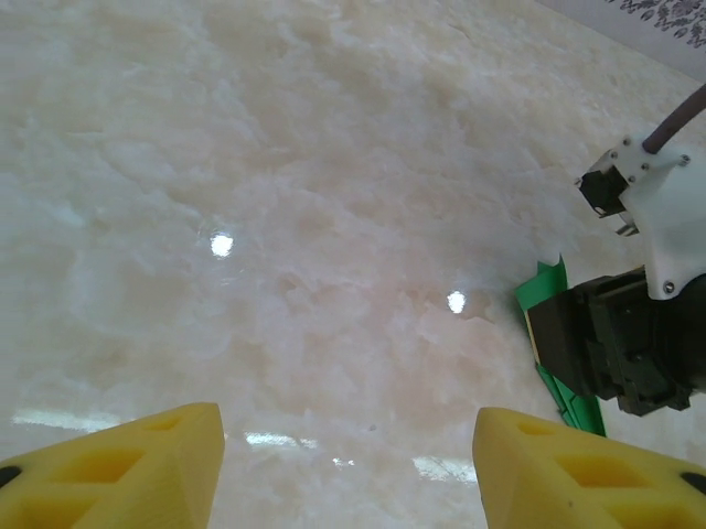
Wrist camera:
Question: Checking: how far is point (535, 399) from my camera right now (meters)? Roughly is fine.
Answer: 0.34 m

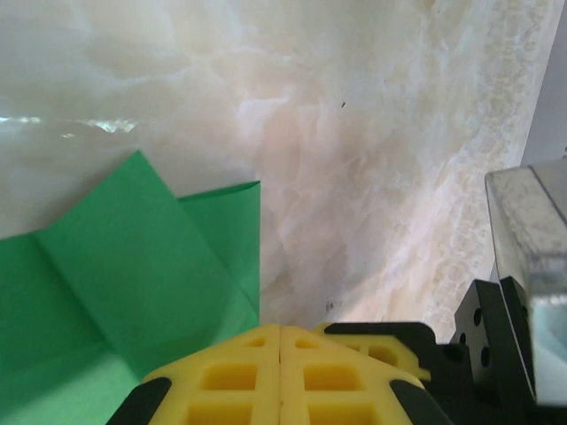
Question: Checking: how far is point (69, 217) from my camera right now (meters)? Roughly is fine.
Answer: 0.07 m

